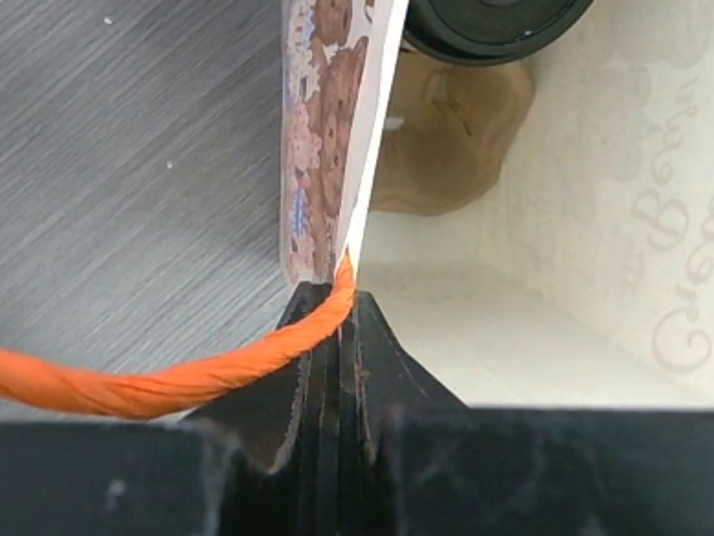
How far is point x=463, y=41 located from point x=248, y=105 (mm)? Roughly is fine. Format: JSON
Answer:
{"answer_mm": 145}
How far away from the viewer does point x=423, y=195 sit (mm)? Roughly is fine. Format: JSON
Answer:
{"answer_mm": 367}
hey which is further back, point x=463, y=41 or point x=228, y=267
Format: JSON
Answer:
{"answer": "point x=228, y=267"}
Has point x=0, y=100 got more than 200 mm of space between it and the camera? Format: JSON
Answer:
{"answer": true}
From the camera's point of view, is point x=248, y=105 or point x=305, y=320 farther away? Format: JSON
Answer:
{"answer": "point x=248, y=105"}
